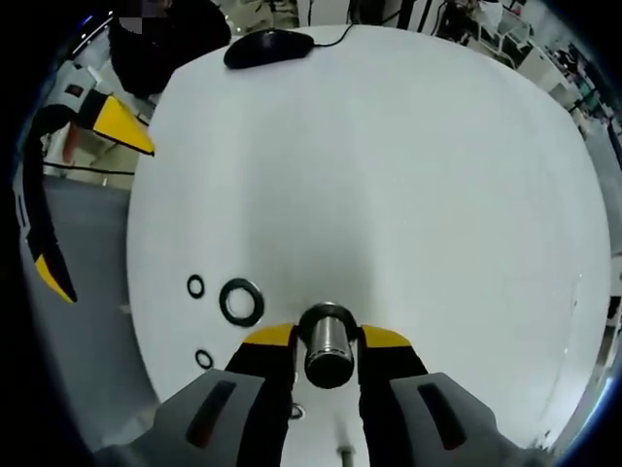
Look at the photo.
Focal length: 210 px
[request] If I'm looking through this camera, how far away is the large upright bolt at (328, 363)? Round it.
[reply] Estimated at 7 centimetres.
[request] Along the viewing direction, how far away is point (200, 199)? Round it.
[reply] It's about 15 centimetres away.
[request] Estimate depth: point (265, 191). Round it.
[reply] I'd say 15 centimetres.
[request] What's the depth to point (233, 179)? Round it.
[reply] That's 15 centimetres.
